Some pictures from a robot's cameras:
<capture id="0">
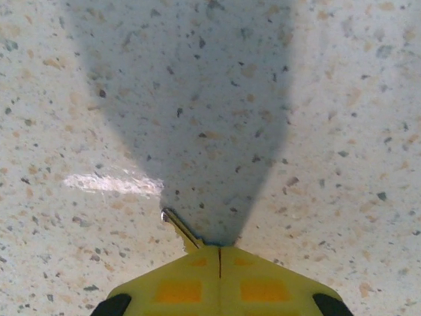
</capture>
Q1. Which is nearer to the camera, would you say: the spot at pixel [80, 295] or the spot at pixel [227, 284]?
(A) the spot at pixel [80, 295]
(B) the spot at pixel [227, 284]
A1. B

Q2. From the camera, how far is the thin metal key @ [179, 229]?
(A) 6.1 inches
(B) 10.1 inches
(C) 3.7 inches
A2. C

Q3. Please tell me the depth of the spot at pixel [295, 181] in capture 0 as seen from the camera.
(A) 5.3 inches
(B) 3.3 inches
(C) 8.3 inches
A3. B

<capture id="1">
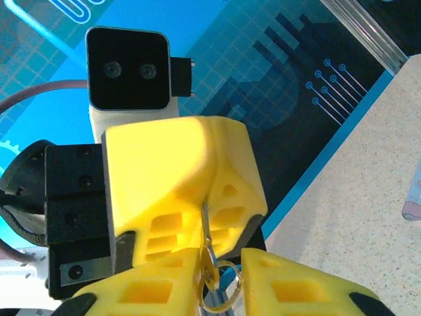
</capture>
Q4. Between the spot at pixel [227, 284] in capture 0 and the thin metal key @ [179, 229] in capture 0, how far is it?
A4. 1.2 inches

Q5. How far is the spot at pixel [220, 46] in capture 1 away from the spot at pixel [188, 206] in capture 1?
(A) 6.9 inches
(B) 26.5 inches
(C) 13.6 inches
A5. B

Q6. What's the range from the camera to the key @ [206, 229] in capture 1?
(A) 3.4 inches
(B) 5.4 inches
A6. A

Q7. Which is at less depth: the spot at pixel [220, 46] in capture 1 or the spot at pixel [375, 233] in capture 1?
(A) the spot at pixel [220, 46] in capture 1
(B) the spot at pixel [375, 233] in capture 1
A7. B

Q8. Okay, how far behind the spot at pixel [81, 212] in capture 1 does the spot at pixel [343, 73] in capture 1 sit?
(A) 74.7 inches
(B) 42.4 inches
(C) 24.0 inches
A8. C

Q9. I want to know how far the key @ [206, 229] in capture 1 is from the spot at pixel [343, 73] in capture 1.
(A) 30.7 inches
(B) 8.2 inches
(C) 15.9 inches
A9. A

